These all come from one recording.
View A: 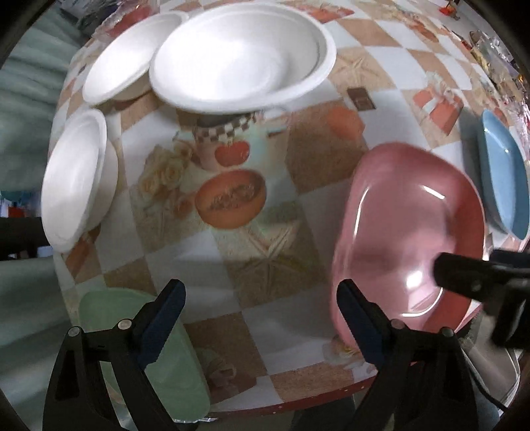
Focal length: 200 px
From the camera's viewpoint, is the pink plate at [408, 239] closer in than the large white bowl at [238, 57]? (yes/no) yes
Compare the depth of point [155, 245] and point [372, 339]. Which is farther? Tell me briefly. Farther: point [155, 245]
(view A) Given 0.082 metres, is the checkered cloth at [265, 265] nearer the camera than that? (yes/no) no
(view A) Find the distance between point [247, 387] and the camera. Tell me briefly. Approximately 0.193 metres.
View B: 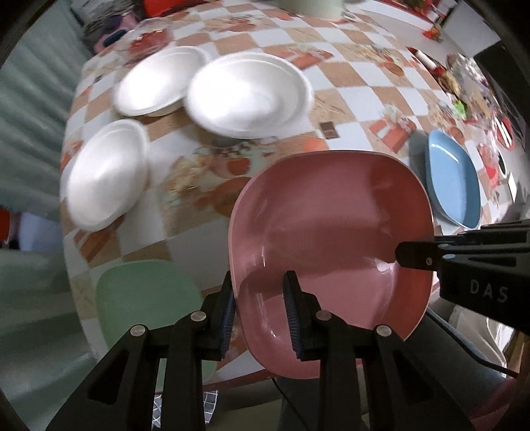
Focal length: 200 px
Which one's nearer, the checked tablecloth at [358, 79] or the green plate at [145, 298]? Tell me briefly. The green plate.
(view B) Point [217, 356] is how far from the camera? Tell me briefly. 0.065 metres or so.
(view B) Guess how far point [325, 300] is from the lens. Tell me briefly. Approximately 0.152 metres.
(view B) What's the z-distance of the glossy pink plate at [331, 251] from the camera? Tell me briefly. Close to 0.153 metres.
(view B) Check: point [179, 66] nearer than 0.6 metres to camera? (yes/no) yes
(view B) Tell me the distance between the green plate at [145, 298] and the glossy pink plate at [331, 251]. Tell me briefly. Somewhere around 0.226 metres.
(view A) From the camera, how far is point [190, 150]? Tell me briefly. 0.198 metres or so.
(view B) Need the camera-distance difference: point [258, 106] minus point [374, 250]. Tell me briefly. By about 0.098 metres.
